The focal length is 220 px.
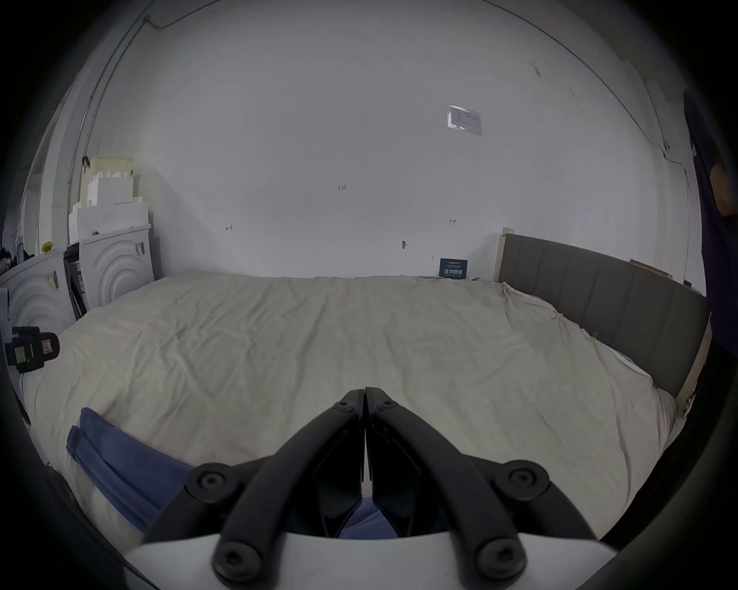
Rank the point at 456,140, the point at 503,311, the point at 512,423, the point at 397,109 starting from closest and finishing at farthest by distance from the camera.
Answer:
1. the point at 512,423
2. the point at 503,311
3. the point at 397,109
4. the point at 456,140

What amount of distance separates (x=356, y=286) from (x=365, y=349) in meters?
0.487

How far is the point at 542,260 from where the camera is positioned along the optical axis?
783 mm

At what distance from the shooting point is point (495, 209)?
3.616ft

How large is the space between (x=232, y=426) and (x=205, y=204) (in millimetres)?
1274

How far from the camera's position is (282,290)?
861 millimetres

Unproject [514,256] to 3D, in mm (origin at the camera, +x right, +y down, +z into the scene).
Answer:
(773, -210, 988)

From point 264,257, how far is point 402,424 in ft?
4.018

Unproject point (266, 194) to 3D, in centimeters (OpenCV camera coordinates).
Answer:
(-54.9, -53.8, 100.3)

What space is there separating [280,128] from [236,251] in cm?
72.9

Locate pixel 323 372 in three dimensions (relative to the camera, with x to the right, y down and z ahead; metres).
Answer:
(-0.091, 0.151, 0.410)

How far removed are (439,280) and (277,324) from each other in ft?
2.693

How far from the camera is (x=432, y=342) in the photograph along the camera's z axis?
528mm

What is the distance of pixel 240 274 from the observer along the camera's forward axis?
112.8 centimetres

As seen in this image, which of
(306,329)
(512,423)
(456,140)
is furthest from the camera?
(456,140)

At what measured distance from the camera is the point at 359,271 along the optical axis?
3.871 ft

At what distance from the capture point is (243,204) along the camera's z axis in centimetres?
100.6

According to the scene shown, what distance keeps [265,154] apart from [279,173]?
148 millimetres

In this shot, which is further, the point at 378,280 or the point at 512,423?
the point at 378,280

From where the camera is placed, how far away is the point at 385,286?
0.964m

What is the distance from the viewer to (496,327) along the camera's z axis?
0.598 metres

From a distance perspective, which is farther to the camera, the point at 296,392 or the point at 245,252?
the point at 245,252
